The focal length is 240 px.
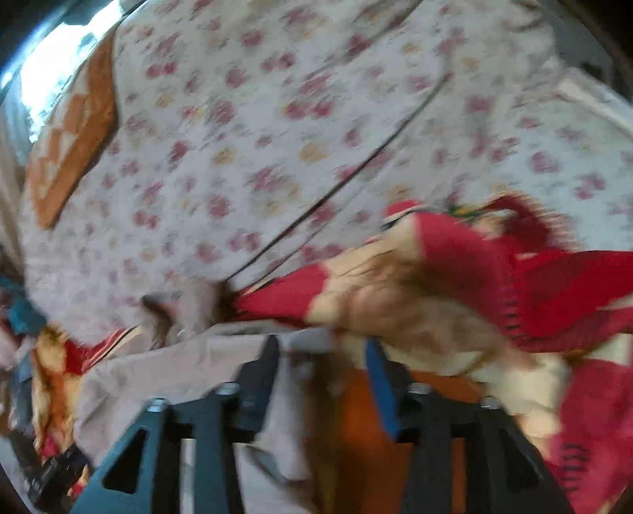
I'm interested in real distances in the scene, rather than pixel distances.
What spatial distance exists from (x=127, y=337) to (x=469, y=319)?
51.6 centimetres

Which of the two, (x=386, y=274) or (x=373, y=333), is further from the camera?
(x=386, y=274)

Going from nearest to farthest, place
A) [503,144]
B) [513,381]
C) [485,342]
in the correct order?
[513,381] < [485,342] < [503,144]

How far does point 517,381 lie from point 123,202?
19.54 inches

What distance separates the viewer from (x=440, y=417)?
0.203ft

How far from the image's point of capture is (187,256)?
27.8 centimetres

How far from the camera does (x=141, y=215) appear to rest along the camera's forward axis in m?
0.271

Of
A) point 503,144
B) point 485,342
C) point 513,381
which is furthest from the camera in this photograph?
point 503,144

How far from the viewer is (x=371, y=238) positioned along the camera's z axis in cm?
25.9

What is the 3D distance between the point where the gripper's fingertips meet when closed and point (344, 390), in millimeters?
67

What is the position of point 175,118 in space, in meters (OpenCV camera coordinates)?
(-0.183, -0.207, 0.221)

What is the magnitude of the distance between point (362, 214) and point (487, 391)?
20.1 centimetres

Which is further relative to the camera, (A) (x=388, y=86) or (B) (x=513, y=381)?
(A) (x=388, y=86)

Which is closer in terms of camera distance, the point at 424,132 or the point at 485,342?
the point at 485,342

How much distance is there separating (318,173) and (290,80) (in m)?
0.125

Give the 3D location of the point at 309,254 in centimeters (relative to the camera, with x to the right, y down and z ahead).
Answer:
(-1.0, -2.8, 27.3)

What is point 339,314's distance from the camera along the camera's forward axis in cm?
22.3

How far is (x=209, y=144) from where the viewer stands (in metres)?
0.236

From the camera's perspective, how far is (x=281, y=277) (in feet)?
0.927

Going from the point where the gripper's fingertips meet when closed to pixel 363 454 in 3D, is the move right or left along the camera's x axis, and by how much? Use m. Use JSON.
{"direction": "right", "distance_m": 0.030}

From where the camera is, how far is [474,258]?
157mm

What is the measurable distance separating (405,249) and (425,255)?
0.022m

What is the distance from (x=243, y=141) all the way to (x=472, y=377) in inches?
12.18

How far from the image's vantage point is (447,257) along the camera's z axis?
6.85 inches

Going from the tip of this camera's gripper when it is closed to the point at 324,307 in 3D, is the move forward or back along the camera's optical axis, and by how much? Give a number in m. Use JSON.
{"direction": "forward", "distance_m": 0.106}

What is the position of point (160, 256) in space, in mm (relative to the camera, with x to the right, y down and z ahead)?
(-216, -32, 283)

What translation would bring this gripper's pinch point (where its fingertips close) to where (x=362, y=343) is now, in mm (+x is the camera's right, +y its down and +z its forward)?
(35, 16, 65)
